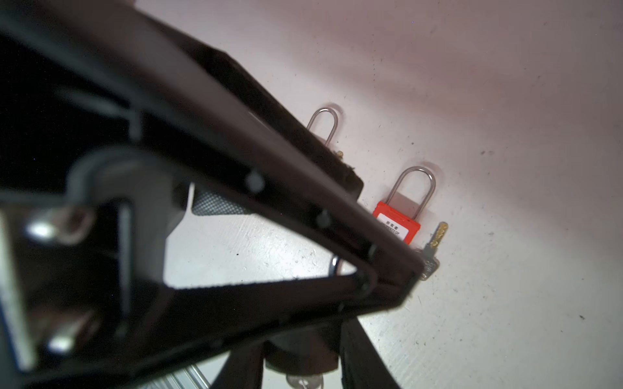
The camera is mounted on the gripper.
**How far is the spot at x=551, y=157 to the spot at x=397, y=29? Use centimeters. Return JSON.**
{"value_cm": 16.1}

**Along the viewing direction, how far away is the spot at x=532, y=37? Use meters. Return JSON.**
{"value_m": 0.170}

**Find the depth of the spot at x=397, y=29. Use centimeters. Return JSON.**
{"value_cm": 20.7}

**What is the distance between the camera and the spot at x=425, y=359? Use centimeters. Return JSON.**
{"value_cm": 20.1}

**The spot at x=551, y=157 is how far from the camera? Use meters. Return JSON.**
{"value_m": 0.166}

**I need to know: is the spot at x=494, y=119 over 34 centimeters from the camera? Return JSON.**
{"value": false}

